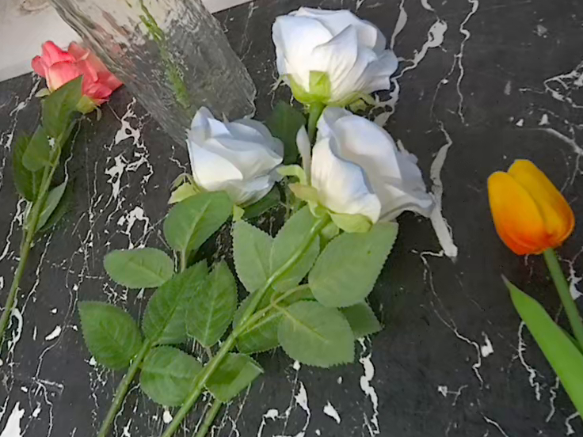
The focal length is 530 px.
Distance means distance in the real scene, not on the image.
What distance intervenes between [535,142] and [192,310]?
8.95 inches

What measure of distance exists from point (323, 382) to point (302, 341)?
0.107ft

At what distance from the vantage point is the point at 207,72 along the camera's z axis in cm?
35.7

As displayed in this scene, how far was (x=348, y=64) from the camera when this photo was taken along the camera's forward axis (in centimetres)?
33.1

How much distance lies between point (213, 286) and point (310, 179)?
9.5 cm

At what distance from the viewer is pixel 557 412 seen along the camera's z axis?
10.96 inches

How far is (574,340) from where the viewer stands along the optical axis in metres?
0.279

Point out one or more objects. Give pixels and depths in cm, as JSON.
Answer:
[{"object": "orange tulip", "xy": [530, 207], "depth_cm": 28.2}]

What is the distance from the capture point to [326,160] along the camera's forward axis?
0.292m

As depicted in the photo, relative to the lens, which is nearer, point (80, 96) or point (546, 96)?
point (546, 96)

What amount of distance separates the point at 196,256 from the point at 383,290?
133 mm

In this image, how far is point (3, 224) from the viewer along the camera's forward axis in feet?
1.550

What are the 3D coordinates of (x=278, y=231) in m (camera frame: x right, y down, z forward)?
(-0.011, 0.007, 0.341)

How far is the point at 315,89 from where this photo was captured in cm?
34.3

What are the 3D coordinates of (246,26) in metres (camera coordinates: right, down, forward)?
(-0.041, -0.156, 0.452)

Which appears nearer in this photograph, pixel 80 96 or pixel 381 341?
pixel 381 341

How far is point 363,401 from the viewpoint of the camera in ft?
1.011

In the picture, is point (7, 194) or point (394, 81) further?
point (7, 194)
